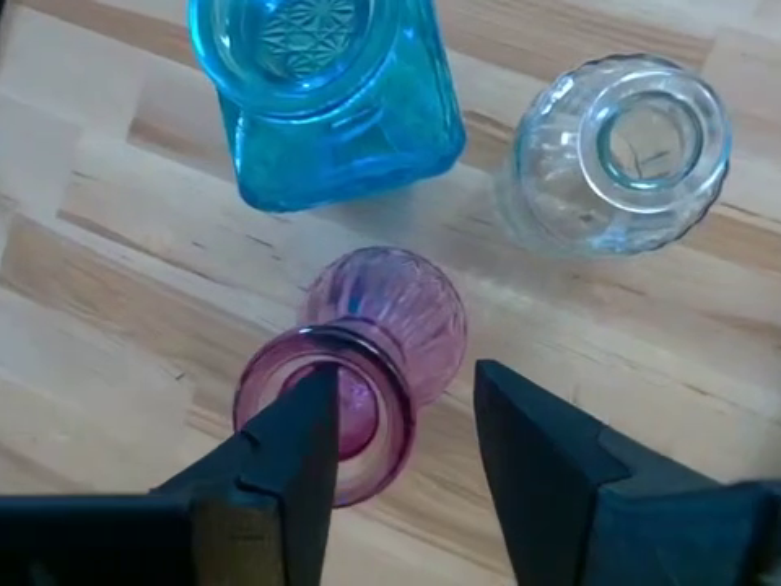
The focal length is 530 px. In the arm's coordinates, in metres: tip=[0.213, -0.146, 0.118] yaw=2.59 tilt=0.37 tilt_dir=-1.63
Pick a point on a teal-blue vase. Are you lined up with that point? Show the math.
Teal-blue vase: at (324, 98)
Spot straight below the gripper: (409, 383)
Gap right in the image ~ -0.018 m
Gap up in the image ~ 0.059 m
Image right, in the arm's axes = (cos(yaw), sin(yaw)) = (cos(2.59), sin(2.59)) = (-0.852, 0.524)
Image up, in the arm's axes = (-sin(yaw), cos(yaw)) = (-0.524, -0.852)
Move = gap right * image right + gap up * image up = -0.018 * (-0.852, 0.524) + 0.059 * (-0.524, -0.852) = (-0.016, -0.060) m
New position = tip + move = (0.213, -0.146) + (-0.016, -0.060) = (0.197, -0.206) m
Distance to move = sqrt((-0.016)**2 + (-0.060)**2) = 0.062 m
Lined up (within 0.02 m)? 0.062 >= 0.02, so no
